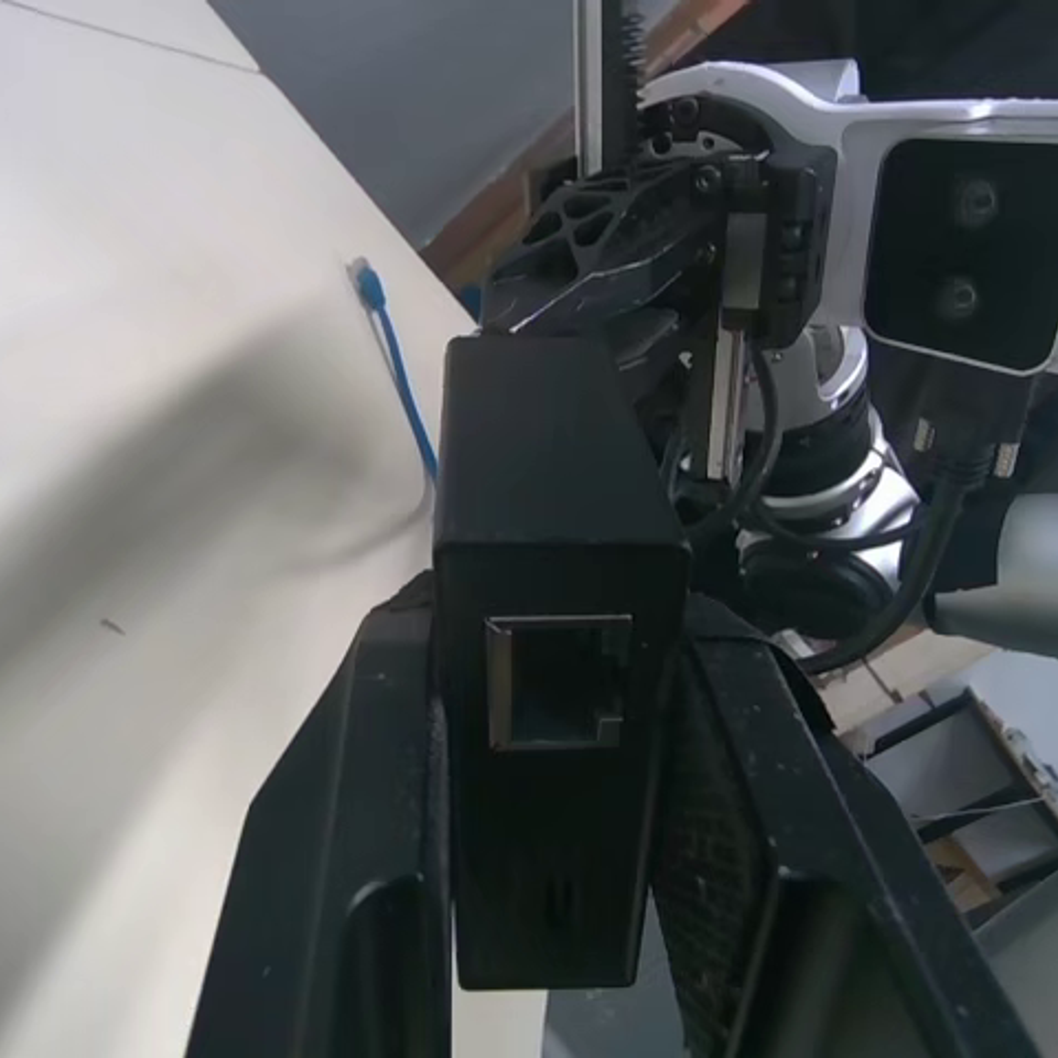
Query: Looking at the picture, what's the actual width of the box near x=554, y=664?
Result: 1.9 centimeters
